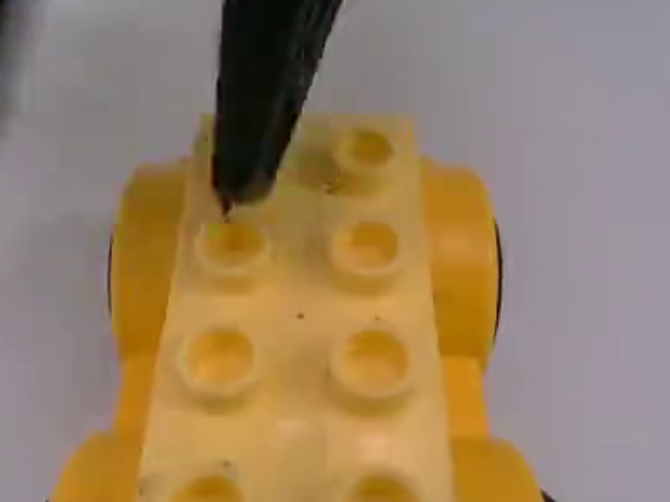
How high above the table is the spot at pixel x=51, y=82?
around 0 millimeters
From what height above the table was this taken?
around 105 millimeters
